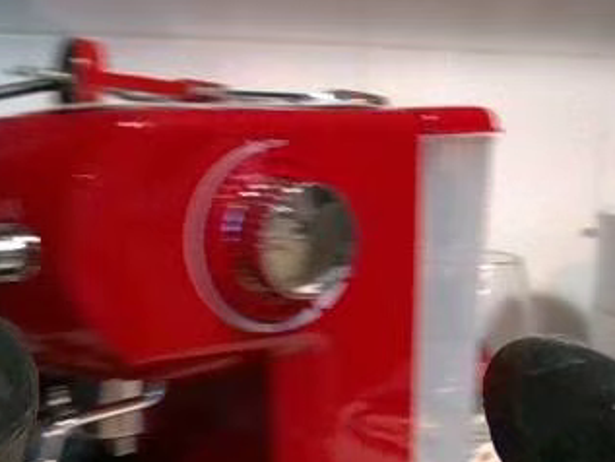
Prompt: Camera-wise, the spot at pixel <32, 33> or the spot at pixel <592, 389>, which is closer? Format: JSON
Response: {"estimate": "spot at pixel <592, 389>"}

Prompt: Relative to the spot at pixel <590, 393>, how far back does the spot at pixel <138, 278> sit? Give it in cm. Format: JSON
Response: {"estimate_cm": 18.5}

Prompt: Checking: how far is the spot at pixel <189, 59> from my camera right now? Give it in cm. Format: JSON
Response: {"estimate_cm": 51.6}

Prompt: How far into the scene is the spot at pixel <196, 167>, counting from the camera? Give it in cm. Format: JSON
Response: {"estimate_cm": 27.8}

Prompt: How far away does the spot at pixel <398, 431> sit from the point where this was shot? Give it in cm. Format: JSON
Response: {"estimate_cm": 35.1}

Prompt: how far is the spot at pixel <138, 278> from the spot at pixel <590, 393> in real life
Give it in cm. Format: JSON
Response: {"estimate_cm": 20.4}

